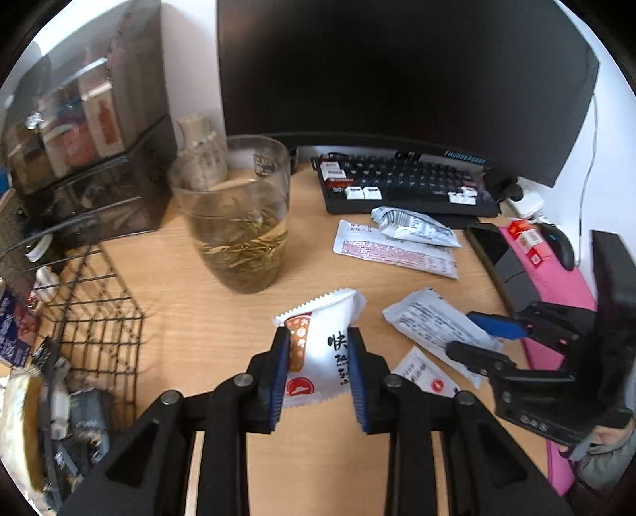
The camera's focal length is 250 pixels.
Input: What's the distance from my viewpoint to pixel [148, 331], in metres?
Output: 0.188
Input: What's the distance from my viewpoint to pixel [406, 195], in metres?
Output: 0.305
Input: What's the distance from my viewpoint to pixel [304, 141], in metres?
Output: 0.211
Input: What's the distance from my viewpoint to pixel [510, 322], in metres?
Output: 0.148
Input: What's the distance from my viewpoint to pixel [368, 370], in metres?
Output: 0.085
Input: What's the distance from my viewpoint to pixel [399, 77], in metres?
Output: 0.164
